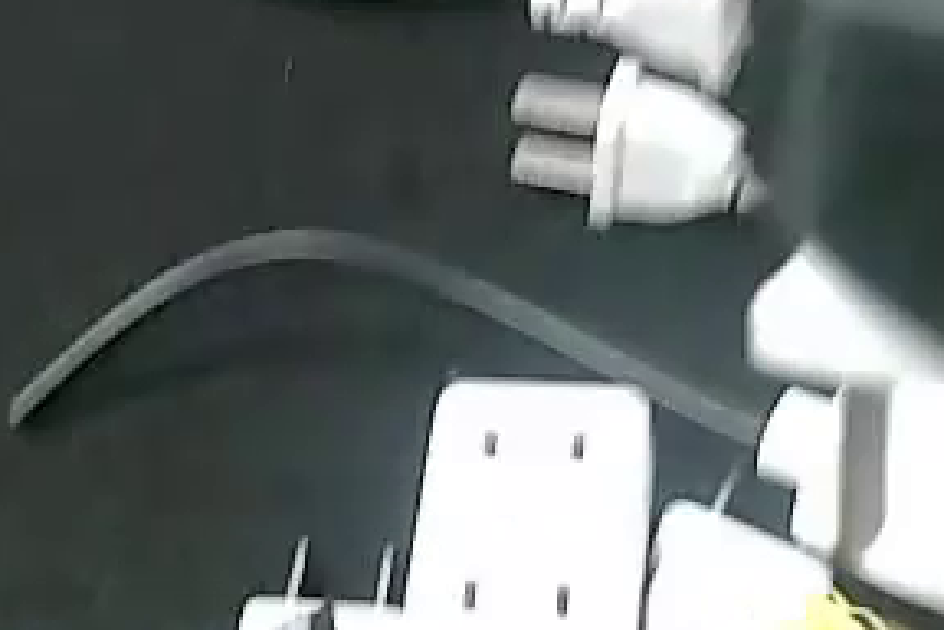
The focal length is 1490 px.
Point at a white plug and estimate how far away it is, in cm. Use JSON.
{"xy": [640, 146], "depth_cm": 25.0}
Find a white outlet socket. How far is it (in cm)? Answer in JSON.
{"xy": [529, 543], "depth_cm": 20.0}
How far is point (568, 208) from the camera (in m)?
0.263
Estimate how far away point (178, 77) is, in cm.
29.6
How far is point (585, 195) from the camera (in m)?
0.262
